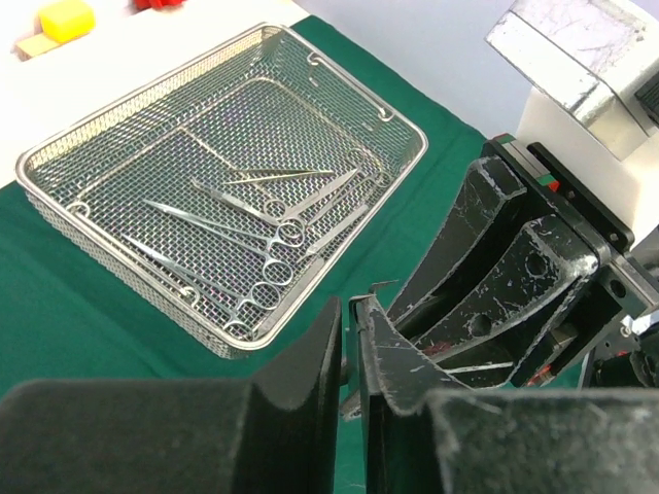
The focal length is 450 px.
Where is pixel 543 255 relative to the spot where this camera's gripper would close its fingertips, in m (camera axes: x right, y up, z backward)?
(0.059, 0.017, 0.014)

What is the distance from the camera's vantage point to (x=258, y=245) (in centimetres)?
46.1

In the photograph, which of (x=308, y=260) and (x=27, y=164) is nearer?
(x=27, y=164)

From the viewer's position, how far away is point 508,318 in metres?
0.150

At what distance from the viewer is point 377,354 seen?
9.2cm

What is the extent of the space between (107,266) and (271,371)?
0.348m

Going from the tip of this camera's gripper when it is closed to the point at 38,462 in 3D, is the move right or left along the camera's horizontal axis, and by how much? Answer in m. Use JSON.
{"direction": "left", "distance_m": 0.027}

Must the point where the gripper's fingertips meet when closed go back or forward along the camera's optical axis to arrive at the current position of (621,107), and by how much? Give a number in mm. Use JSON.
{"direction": "back", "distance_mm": 47}

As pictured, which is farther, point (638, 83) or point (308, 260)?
point (308, 260)

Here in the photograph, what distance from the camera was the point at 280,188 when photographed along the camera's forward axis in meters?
0.506

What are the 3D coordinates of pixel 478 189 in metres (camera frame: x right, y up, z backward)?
(0.053, 0.020, -0.156)

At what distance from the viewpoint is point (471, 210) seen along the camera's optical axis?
0.526ft

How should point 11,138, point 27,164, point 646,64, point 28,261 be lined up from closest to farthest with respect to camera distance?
point 646,64
point 27,164
point 28,261
point 11,138

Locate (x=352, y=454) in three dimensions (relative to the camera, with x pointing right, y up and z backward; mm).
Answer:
(21, -184, -393)

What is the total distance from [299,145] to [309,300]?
0.666 feet

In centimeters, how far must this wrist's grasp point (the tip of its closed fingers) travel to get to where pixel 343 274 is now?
33.2

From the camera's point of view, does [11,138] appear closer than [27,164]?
No

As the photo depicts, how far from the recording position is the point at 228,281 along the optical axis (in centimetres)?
43.4

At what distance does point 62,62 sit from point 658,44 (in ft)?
1.870

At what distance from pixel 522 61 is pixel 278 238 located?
0.373 meters

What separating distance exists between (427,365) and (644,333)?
1.584 feet

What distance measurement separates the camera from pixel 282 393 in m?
0.071

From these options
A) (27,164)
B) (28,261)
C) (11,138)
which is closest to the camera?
(27,164)

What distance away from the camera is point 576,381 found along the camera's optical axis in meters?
0.506

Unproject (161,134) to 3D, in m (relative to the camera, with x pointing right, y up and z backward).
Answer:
(-0.183, 0.123, -0.491)

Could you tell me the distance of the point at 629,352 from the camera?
0.496 m

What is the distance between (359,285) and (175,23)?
42.1 centimetres
